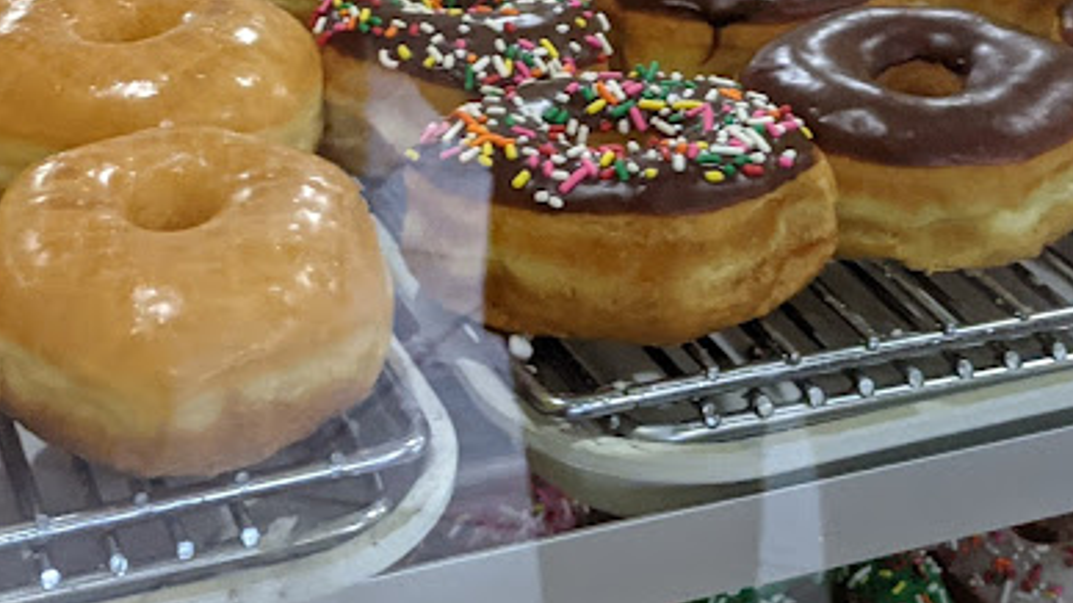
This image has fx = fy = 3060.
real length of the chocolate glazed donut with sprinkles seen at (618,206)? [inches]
approximately 3.8in
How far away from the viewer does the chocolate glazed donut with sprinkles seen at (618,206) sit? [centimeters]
approximately 68.5cm
